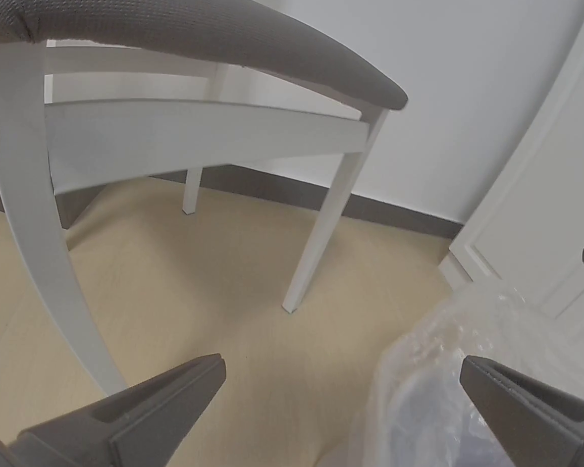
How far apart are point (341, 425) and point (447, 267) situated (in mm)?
643

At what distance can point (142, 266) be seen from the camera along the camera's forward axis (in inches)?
19.80

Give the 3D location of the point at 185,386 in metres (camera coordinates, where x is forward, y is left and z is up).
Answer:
(0.074, 0.035, -0.047)

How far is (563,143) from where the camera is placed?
404 millimetres

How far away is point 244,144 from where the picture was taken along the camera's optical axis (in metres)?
0.168

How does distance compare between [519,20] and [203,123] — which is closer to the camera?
[203,123]

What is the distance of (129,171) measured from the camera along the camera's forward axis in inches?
4.74

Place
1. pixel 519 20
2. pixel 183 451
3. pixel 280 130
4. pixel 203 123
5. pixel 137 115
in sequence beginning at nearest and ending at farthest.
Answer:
pixel 137 115 < pixel 203 123 < pixel 280 130 < pixel 183 451 < pixel 519 20

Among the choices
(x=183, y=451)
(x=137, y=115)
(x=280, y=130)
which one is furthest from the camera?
(x=183, y=451)

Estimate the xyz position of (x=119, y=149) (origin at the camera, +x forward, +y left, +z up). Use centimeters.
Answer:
(10.9, 8.1, 3.8)

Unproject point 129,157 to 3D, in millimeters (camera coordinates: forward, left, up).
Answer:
(115, 79, 36)

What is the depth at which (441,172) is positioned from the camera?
32.15 inches

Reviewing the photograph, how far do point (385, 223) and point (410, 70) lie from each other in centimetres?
53.7

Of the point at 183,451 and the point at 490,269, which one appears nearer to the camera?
the point at 183,451

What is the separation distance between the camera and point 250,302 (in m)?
0.516

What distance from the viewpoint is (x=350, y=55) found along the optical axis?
16.1cm

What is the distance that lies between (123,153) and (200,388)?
0.105m

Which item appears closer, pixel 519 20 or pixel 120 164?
pixel 120 164

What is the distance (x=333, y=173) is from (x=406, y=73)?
14.66 inches

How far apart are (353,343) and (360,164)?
35.5cm

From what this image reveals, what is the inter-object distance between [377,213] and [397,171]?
0.173 meters

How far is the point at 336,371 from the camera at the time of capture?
438 millimetres

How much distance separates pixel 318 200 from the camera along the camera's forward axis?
0.853 meters
